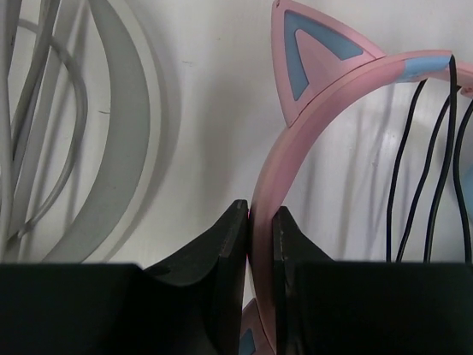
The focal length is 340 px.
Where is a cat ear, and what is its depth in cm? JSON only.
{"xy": [316, 49], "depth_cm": 13.6}
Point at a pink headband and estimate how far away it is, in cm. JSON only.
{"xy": [328, 66], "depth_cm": 13.6}
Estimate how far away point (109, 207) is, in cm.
16.1
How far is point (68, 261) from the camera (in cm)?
15.7
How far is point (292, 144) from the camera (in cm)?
13.1
